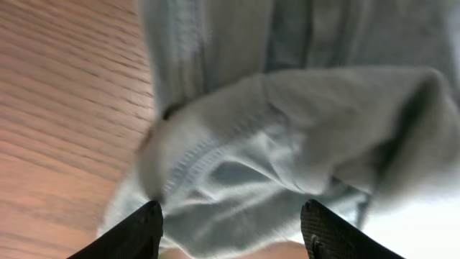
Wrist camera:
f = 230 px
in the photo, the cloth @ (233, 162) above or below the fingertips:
Above.
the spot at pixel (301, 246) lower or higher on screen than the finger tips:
Lower.
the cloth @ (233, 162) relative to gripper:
Right 2 mm, up 16 mm, forward 12 mm.
